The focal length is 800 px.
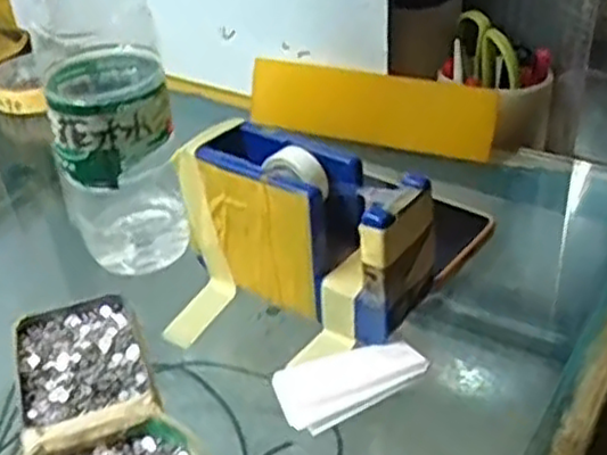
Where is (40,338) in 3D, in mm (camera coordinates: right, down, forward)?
(-136, 57, 415)

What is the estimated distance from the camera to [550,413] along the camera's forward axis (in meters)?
0.360

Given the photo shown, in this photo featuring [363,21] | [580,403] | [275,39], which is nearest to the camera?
[580,403]

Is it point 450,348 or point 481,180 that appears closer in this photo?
point 481,180

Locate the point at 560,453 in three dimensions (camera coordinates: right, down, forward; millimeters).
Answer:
(112, 98, 347)

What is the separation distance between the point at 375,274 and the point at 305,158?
74 millimetres

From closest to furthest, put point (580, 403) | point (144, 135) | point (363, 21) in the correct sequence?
1. point (580, 403)
2. point (144, 135)
3. point (363, 21)

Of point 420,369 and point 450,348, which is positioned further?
point 450,348

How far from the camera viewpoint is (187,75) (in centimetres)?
69.1

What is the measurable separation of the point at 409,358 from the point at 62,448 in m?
0.162

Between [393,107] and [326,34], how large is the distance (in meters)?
0.079

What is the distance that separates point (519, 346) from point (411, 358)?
0.917 feet

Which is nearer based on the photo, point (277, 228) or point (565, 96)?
point (277, 228)

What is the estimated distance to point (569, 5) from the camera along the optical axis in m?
0.581

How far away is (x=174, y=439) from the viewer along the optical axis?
1.150 ft

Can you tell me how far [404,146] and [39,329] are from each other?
0.930 feet

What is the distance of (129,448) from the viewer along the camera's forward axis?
1.155 ft

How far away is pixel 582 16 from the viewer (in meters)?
0.594

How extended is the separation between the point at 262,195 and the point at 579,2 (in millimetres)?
325

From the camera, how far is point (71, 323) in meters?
0.423

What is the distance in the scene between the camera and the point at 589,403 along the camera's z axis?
1.223ft

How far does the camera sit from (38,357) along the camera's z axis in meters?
0.401

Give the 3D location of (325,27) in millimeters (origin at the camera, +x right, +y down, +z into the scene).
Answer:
(16, -148, 592)
